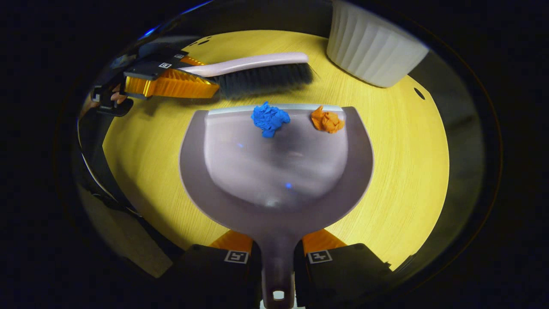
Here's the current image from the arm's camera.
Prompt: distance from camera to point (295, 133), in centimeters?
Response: 15.9

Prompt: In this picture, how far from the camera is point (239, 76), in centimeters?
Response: 14.4

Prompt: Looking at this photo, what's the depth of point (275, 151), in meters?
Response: 0.157

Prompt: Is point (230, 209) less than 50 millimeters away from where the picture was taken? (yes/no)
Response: No

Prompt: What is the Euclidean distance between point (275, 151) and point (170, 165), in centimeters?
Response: 17.5

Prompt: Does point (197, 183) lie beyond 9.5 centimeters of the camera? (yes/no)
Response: Yes

